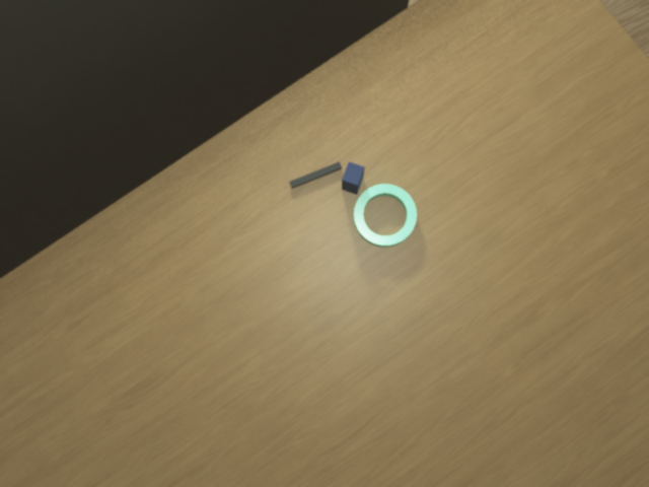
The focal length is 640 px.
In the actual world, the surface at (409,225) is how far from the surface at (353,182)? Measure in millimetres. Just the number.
124
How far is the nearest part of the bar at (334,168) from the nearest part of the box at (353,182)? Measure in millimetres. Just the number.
13
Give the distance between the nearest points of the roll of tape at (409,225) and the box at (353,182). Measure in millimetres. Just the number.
9
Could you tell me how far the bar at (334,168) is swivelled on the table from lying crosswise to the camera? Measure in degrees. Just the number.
22
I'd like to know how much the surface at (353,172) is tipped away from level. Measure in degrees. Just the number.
0
